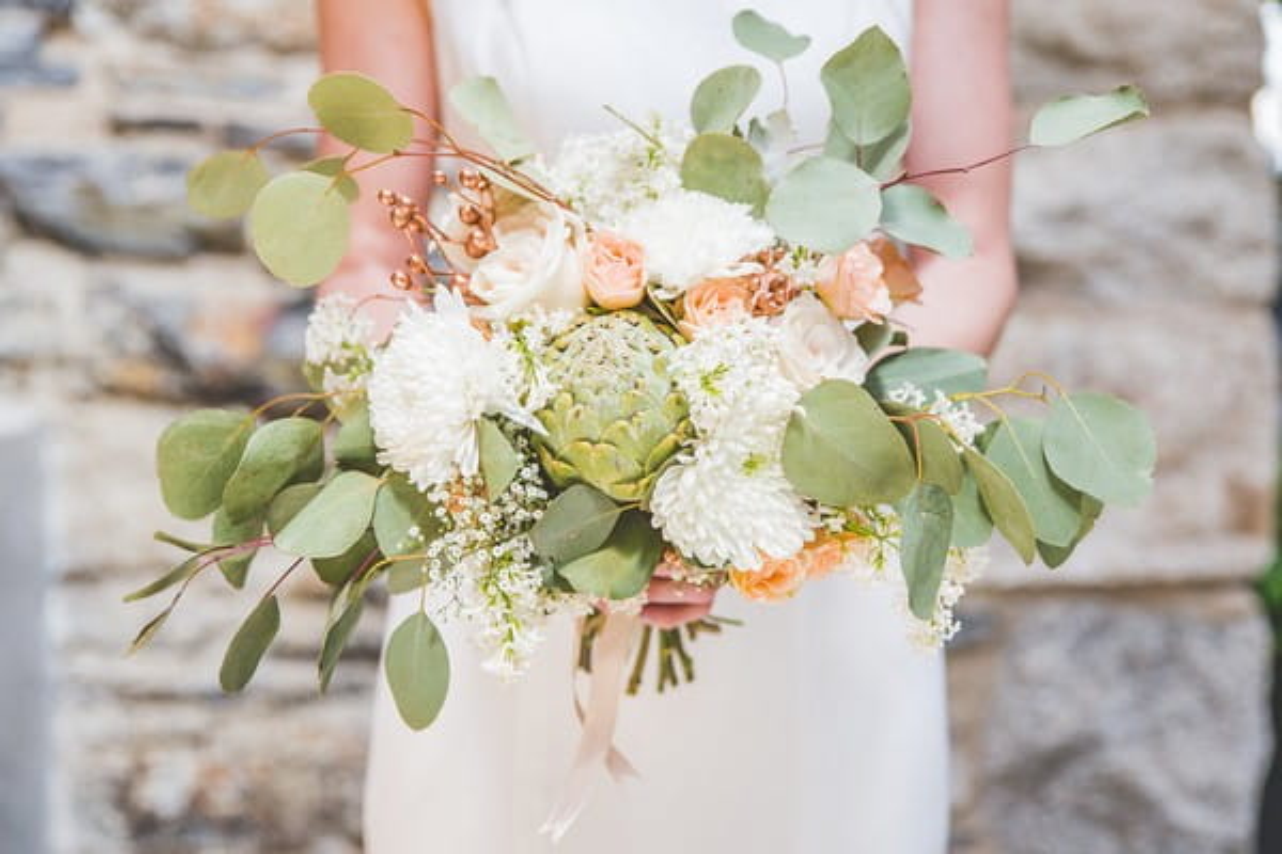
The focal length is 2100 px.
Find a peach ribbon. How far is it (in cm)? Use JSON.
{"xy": [597, 724], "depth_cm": 125.1}
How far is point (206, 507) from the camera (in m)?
1.149
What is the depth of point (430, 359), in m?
1.053
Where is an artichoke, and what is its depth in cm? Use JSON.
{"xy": [612, 406], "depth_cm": 105.3}
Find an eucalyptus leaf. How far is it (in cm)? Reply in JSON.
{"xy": [847, 449], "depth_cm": 103.8}
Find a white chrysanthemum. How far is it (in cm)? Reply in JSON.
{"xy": [441, 391], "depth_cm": 104.5}
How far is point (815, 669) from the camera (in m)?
1.418
